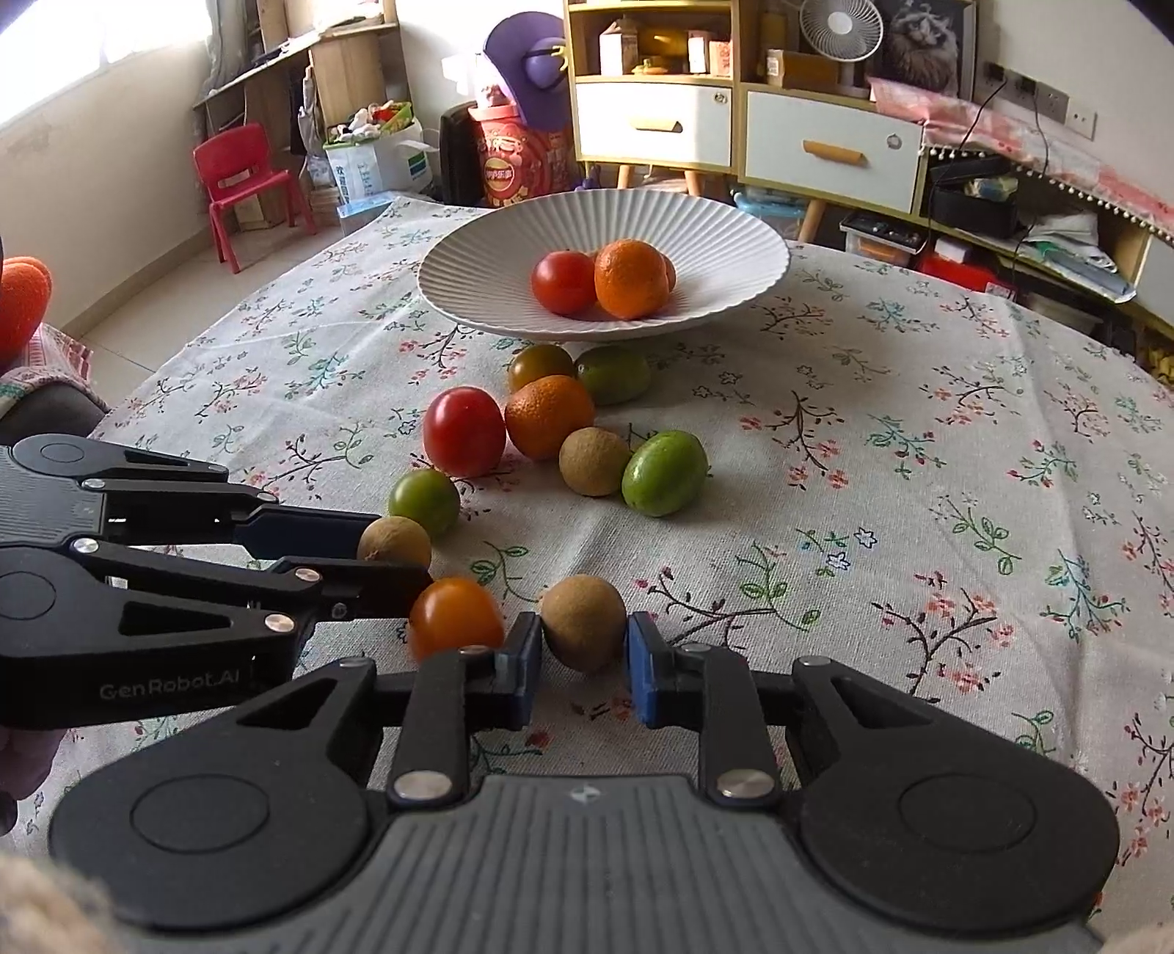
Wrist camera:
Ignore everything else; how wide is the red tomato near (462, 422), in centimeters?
Approximately 3.3 centimeters
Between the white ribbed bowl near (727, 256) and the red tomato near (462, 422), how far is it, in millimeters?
Approximately 196 millimeters
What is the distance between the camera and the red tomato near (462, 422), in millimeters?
Approximately 204 millimeters
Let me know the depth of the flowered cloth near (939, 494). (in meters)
Approximately 0.193 meters
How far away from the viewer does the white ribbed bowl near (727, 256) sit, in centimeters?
Approximately 29.4 centimeters
